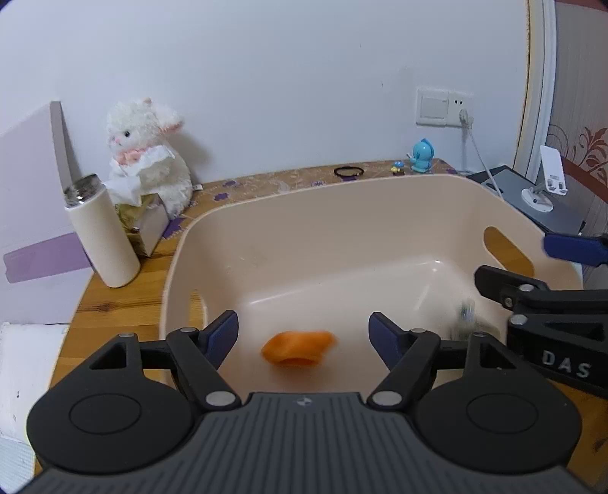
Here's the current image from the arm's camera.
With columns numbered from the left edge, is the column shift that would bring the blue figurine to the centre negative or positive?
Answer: negative
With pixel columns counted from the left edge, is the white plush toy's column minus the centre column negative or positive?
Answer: negative
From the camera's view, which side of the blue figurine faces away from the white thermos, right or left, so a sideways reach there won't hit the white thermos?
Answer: right
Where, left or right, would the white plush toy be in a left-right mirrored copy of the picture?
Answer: right
